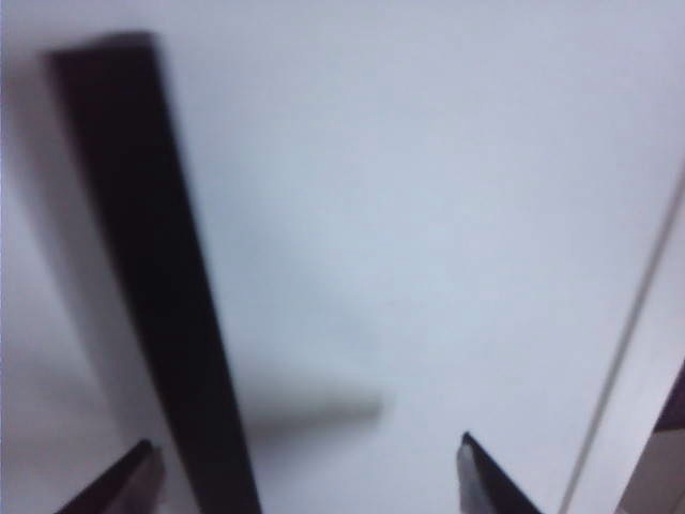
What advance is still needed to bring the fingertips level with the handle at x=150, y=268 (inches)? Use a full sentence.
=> To be level with the handle at x=150, y=268, the gripper must still advance 0.5in.
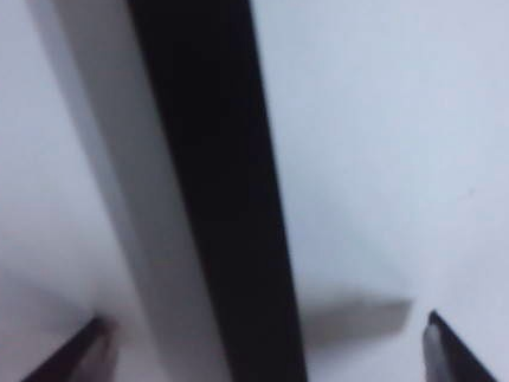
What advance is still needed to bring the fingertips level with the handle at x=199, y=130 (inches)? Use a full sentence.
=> To be level with the handle at x=199, y=130, the gripper must still advance 0.3in.
